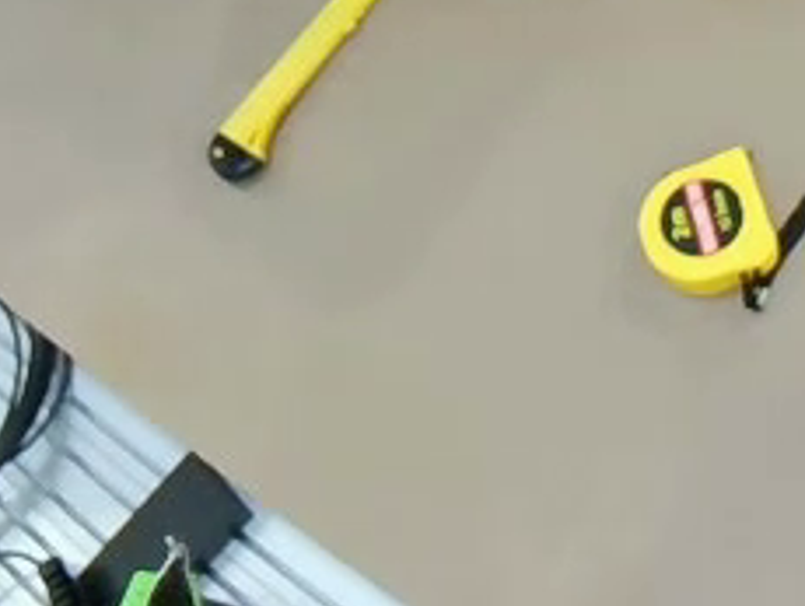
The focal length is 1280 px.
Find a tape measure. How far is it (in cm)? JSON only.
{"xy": [708, 239], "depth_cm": 56.1}
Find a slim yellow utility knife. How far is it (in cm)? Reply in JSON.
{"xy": [243, 145], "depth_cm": 70.3}
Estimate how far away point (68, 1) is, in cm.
89.3
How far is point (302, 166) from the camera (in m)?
0.74
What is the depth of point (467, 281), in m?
0.66
